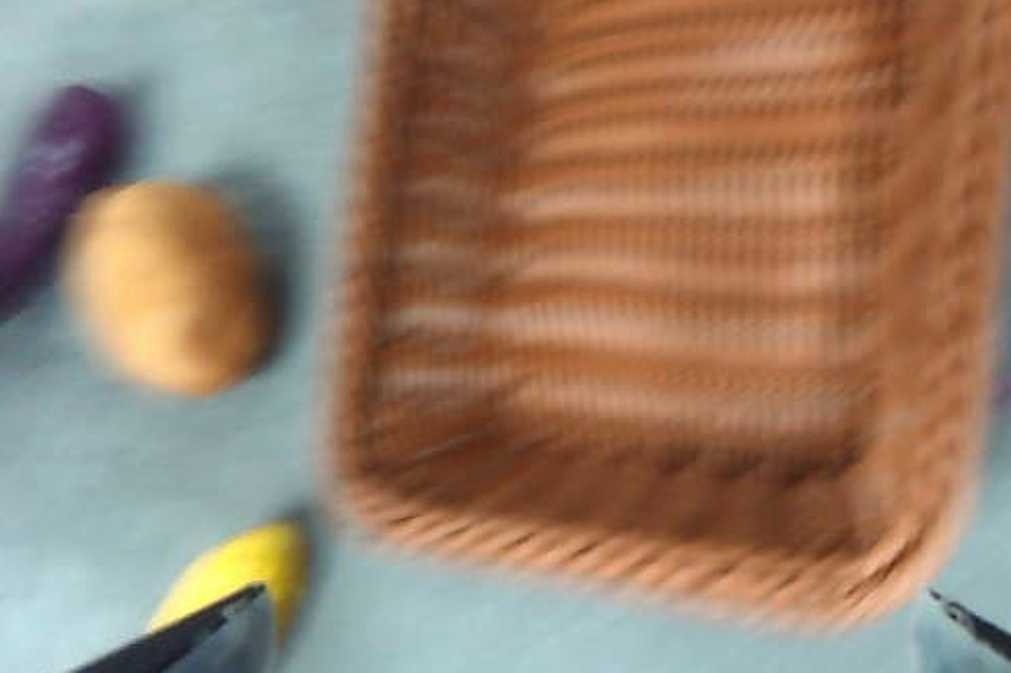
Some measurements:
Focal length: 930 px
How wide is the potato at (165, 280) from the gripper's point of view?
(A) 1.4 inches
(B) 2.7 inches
(B)
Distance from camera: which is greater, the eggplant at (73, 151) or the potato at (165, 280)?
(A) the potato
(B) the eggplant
(B)
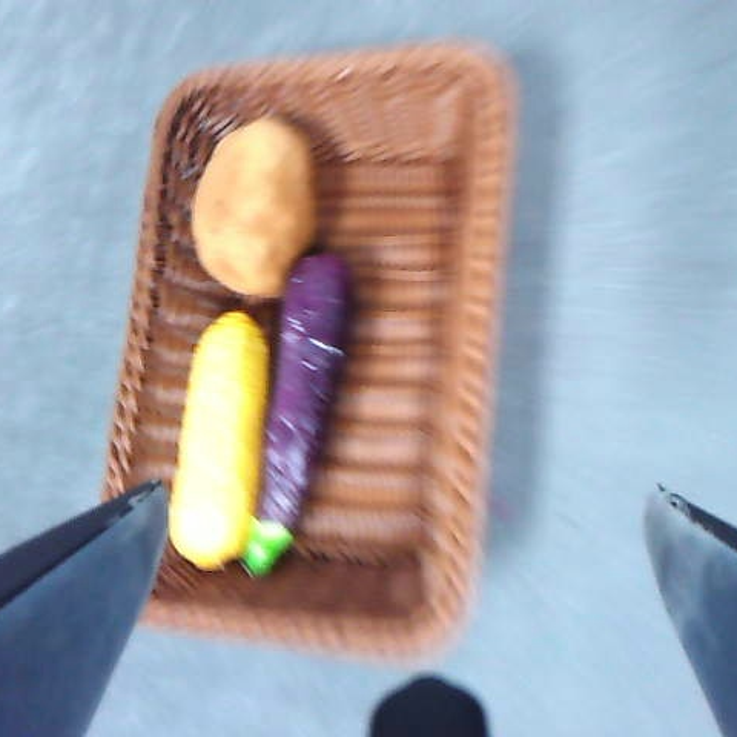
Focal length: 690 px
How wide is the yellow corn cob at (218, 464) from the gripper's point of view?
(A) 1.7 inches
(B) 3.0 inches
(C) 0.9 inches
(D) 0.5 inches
(A)
